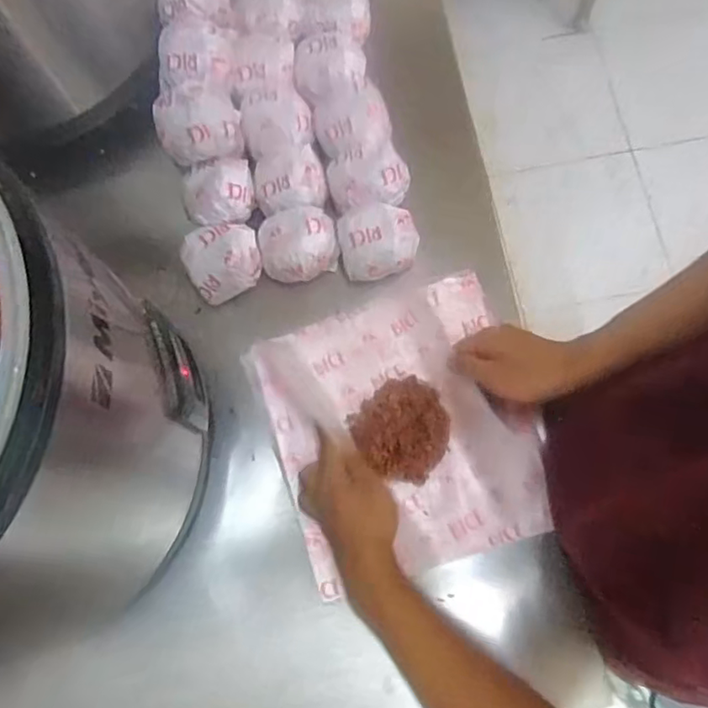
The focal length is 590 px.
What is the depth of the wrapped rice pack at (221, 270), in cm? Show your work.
Endpoints: (221, 224), (221, 305)
Physical span ≈ 8.6 cm
Span in pixels = 305 - 224 = 81 px
Depth = focal length * physical span / span in pixels = 590 * 8.6 / 81 = 62.6 cm
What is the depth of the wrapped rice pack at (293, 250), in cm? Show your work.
Endpoints: (258, 244), (338, 244)
Physical span ≈ 8.5 cm
Span in pixels = 338 - 258 = 80 px
Depth = focal length * physical span / span in pixels = 590 * 8.5 / 80 = 62.7 cm
